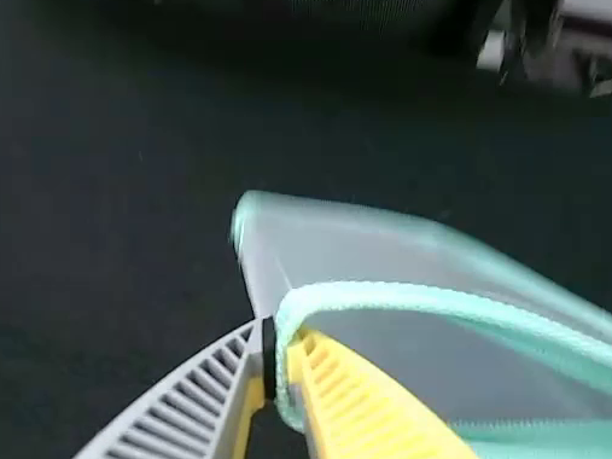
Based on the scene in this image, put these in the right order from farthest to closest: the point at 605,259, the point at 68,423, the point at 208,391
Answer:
1. the point at 605,259
2. the point at 68,423
3. the point at 208,391

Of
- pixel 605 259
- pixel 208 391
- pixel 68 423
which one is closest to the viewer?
pixel 208 391

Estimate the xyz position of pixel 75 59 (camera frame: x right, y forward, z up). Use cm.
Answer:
(-17.2, 41.6, 12.6)

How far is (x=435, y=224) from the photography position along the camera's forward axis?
14.00 inches

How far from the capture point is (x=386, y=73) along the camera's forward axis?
0.437m

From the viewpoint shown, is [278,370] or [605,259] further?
[605,259]

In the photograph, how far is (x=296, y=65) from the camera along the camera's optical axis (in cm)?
43.1

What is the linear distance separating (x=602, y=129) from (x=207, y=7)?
1.090 feet

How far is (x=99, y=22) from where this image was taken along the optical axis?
0.442 m

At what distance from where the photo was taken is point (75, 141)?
36.9 cm

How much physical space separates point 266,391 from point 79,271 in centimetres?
22.6

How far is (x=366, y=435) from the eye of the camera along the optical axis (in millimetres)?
93

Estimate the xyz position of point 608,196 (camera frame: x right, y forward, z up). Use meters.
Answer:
(0.213, 0.388, 0.023)

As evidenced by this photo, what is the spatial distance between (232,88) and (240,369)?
13.01 inches

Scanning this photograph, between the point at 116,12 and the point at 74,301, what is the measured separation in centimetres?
26.2

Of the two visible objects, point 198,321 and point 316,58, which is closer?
point 198,321

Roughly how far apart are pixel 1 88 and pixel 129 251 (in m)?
0.175

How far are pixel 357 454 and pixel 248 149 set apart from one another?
30.5cm

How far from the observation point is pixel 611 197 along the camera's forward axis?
38.8 centimetres

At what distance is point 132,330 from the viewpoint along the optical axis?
0.964 feet

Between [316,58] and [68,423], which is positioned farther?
[316,58]

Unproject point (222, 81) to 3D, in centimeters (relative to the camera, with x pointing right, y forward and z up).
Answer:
(-6.2, 41.3, 11.0)

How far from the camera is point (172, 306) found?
0.304 m
